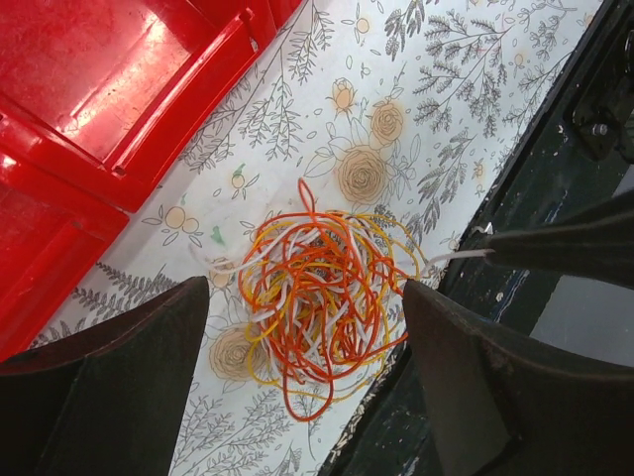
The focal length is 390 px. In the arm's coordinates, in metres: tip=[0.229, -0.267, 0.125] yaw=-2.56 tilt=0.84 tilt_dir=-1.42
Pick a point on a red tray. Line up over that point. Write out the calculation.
Red tray: at (111, 83)
Where the gripper would land: (236, 248)
Error right in the image ~ -0.066 m
Error up in the image ~ 0.091 m
Image right, in the arm's axes = (cos(yaw), sin(yaw)) = (cos(-2.56), sin(-2.56)) = (-0.836, -0.549)
Image up, in the arm's axes = (-sin(yaw), cos(yaw)) = (0.549, -0.836)
Move = error right * image right + error up * image up = -0.066 * (-0.836, -0.549) + 0.091 * (0.549, -0.836) = (0.105, -0.040) m
New position = tip + move = (0.229, -0.267) + (0.105, -0.040) = (0.334, -0.307) m
Length of the move = sqrt(0.105**2 + (-0.040)**2) = 0.112 m
Lined up already (within 0.02 m)? 0.112 >= 0.02, so no
